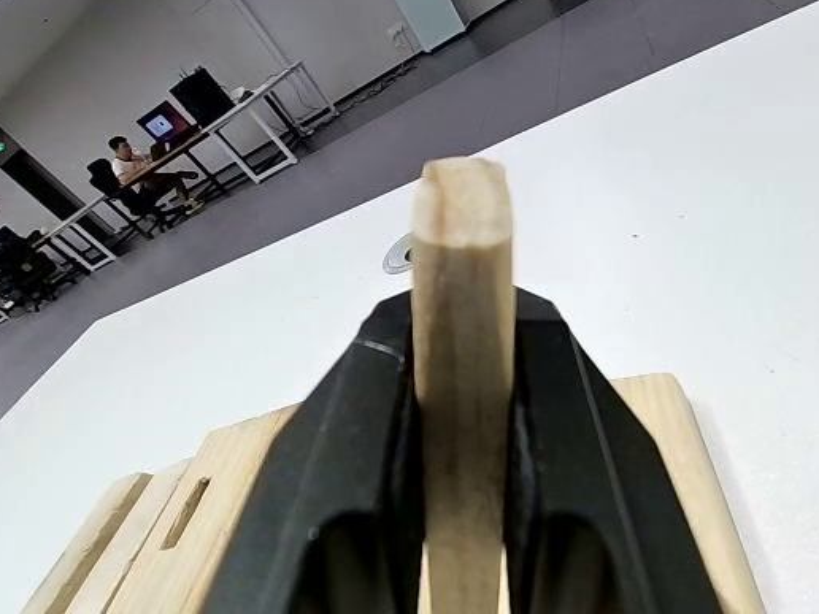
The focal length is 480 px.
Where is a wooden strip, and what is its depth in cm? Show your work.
Location: (462, 229)
Edge pixels: (416, 386), (511, 386)
Apparent size = 511 - 416 = 95 px
Real size: about 1.3 cm
Depth = focal length * real size / apparent size = 480 * 1.3 / 95 = 6.6 cm
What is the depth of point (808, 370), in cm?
15.8
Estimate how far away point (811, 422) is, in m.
0.15
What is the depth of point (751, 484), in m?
0.14
